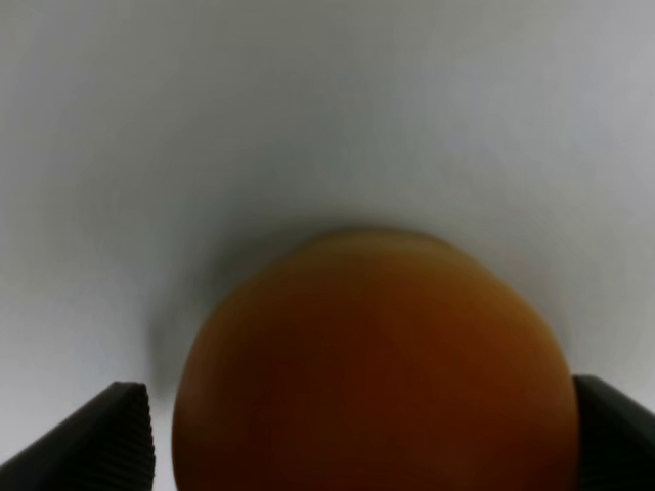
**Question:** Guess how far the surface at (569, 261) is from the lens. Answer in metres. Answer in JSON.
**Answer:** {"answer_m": 0.13}

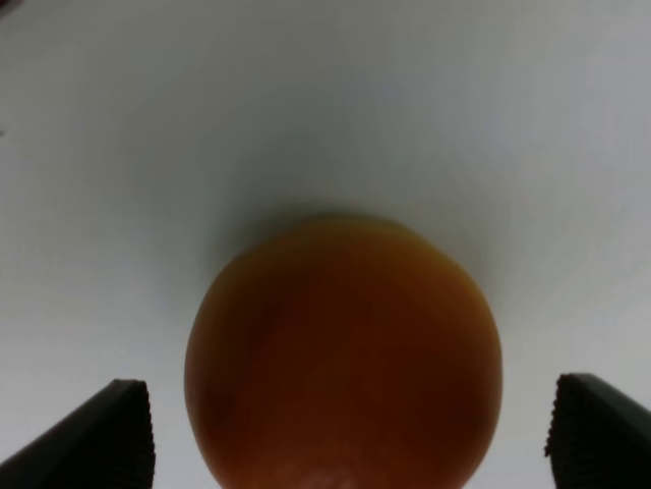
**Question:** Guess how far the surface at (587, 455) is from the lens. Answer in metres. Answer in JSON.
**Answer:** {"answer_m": 0.10}

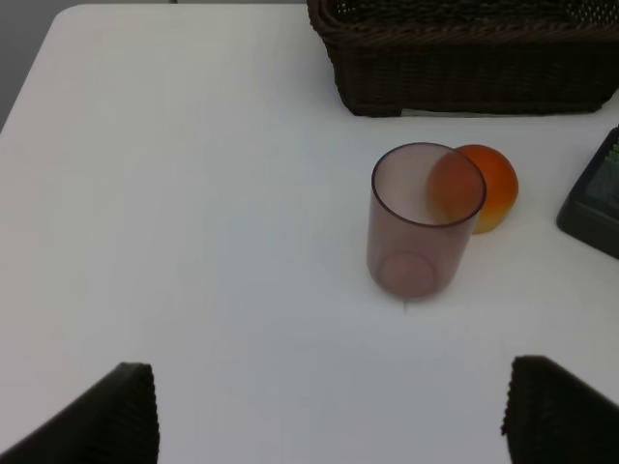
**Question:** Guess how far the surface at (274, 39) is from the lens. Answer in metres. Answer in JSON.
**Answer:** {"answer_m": 0.60}

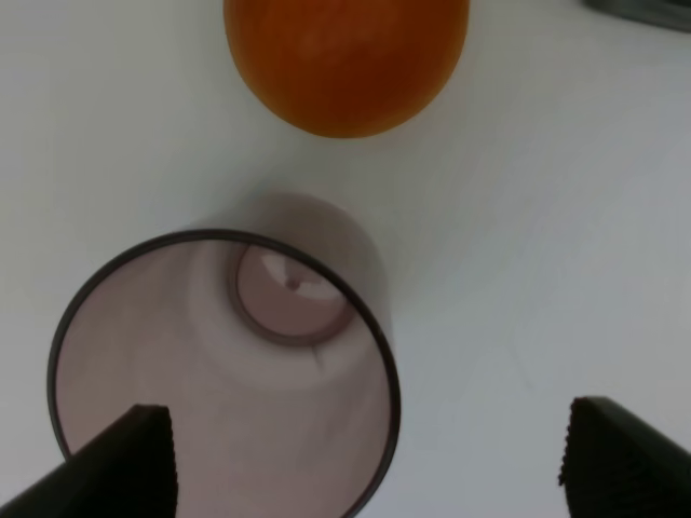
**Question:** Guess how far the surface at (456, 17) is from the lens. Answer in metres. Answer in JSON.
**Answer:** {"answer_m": 0.20}

